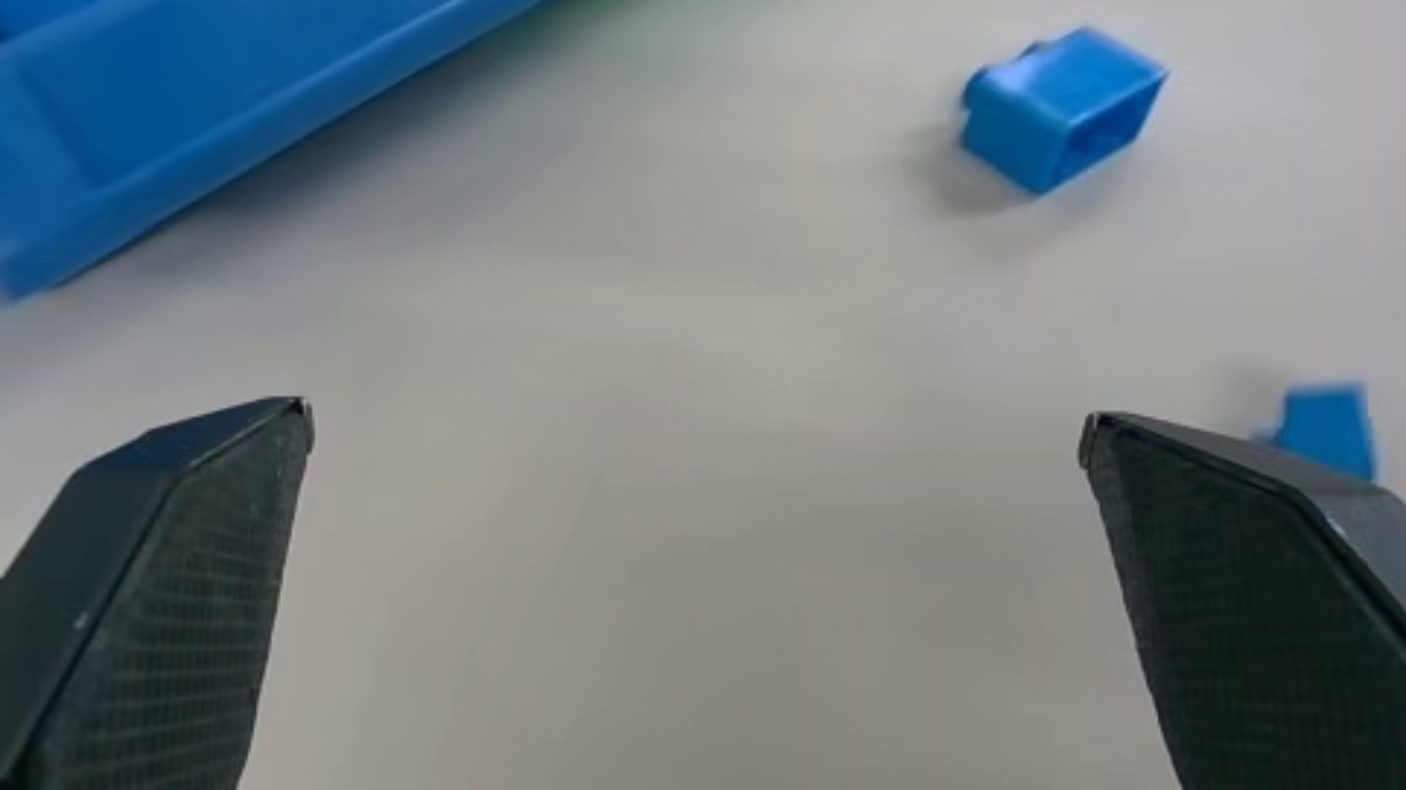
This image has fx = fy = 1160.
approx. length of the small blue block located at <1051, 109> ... 4 cm
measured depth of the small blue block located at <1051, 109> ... 20 cm
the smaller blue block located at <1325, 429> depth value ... 15 cm
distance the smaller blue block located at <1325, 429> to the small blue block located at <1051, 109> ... 8 cm
